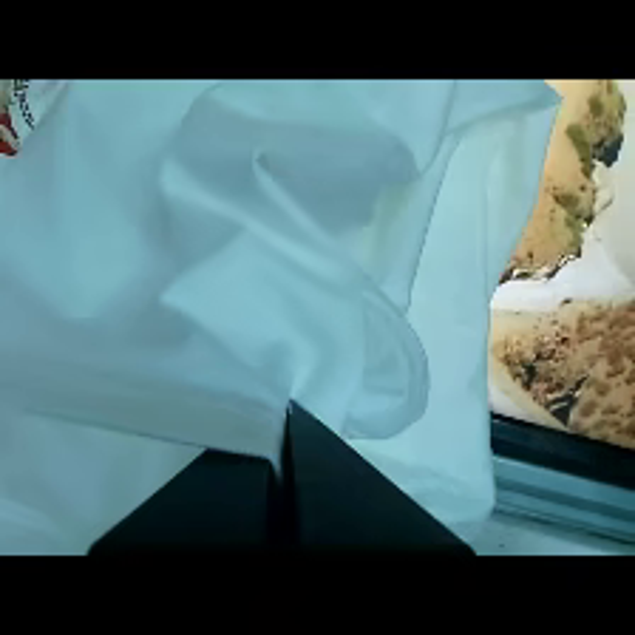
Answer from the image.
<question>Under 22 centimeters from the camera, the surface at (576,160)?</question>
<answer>No</answer>
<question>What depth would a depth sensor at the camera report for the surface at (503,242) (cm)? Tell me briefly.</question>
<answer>Its depth is about 36 centimeters.</answer>
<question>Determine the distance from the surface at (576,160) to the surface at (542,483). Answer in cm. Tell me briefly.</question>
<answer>It's about 20 centimeters.</answer>
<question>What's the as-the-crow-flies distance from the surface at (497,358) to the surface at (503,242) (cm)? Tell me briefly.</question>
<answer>Best guess: 7 centimeters.</answer>
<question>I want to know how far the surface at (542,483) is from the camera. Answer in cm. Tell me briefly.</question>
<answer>Depth: 42 centimeters.</answer>
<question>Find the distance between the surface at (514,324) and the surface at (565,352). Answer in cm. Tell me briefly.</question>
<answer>Close to 4 centimeters.</answer>
